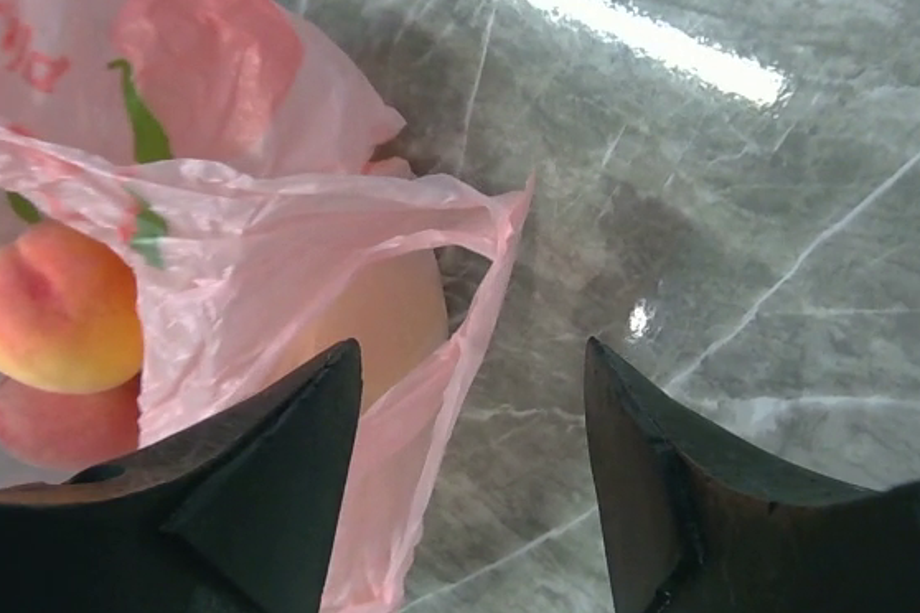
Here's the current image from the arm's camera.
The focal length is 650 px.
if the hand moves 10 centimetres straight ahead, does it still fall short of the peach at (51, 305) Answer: no
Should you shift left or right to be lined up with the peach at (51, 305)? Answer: left
